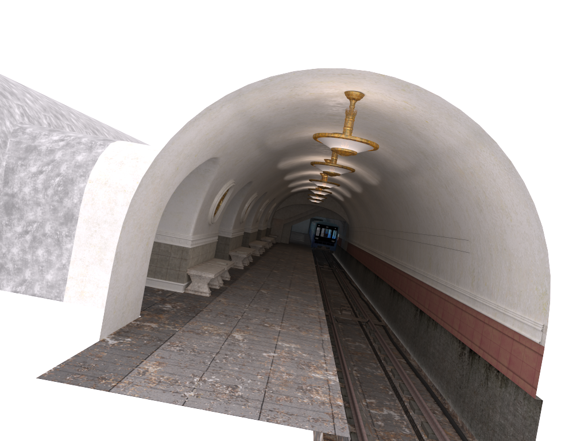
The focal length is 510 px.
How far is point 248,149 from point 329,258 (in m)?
33.1

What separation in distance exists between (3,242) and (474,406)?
27.1 ft

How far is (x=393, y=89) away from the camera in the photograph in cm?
697

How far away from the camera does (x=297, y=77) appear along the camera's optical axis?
22.3 feet

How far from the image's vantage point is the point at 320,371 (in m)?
6.99

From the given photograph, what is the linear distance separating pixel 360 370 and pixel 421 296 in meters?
2.67

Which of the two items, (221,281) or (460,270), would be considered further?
(221,281)

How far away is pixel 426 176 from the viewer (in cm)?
1044

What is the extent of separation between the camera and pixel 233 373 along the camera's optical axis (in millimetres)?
6234

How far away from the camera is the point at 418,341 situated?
12.9 metres

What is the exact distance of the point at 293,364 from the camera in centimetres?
708

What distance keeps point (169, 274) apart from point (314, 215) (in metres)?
27.3

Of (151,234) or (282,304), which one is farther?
(282,304)

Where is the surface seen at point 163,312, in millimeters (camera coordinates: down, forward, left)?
(1587, 8768, 2240)

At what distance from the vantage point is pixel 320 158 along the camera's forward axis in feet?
52.6

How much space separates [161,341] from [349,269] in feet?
86.9

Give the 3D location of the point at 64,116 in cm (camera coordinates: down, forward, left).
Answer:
(-241, 1178, 532)

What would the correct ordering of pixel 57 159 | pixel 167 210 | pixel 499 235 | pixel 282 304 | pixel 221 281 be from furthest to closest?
pixel 221 281 > pixel 282 304 > pixel 167 210 > pixel 57 159 > pixel 499 235

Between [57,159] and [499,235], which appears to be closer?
[499,235]

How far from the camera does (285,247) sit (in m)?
32.4

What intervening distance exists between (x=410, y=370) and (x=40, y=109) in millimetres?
9937

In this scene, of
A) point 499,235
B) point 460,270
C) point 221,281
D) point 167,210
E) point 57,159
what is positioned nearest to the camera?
point 499,235

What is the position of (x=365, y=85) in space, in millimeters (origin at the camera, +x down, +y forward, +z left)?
(-1894, 7130, -1001)
